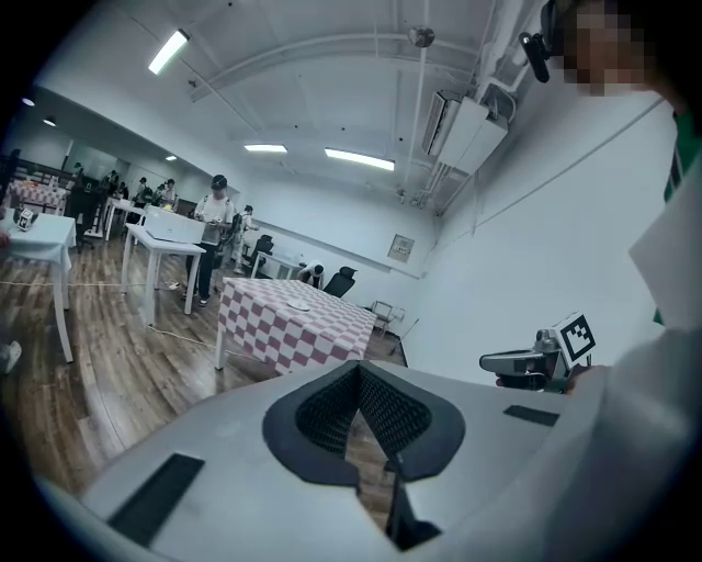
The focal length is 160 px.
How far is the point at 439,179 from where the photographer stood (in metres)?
2.430

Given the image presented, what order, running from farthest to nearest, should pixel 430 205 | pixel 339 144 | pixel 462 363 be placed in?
pixel 430 205
pixel 339 144
pixel 462 363

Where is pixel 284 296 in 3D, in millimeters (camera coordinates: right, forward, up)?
(-495, 1122, -114)

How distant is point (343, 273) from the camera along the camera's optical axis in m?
2.479

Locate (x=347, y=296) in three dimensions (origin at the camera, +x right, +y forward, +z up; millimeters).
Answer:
(-174, 3868, -376)

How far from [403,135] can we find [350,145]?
1047 millimetres

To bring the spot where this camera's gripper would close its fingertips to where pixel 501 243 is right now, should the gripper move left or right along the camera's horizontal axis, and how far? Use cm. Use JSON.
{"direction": "right", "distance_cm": 125.5}

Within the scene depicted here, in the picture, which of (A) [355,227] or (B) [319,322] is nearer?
(B) [319,322]

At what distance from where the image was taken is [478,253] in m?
1.504

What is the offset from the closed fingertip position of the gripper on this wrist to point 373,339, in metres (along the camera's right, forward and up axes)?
(0.350, 2.934, -1.065)

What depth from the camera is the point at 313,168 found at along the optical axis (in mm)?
3667

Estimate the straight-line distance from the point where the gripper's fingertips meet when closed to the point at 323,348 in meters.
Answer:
0.754

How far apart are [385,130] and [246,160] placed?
413.5 cm

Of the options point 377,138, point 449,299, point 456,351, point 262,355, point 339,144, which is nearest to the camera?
point 262,355

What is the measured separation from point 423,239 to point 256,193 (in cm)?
484.2

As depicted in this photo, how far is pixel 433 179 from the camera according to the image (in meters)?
2.483

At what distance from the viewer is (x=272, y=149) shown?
2658 mm

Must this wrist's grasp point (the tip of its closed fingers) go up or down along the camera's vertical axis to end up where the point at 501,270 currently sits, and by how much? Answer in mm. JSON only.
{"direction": "up", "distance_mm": 135}

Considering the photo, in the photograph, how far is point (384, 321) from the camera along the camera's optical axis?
325.6cm

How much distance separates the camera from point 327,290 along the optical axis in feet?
7.910

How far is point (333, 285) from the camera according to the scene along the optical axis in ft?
7.921

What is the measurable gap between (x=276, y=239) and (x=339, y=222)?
176.0 centimetres

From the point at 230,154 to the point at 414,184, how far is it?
4729 millimetres

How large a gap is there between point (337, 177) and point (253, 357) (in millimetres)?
4103

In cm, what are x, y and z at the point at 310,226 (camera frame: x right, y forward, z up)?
(-108.0, 393.6, 134.5)

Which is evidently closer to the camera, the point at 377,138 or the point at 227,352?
the point at 227,352

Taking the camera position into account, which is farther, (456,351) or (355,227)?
(355,227)
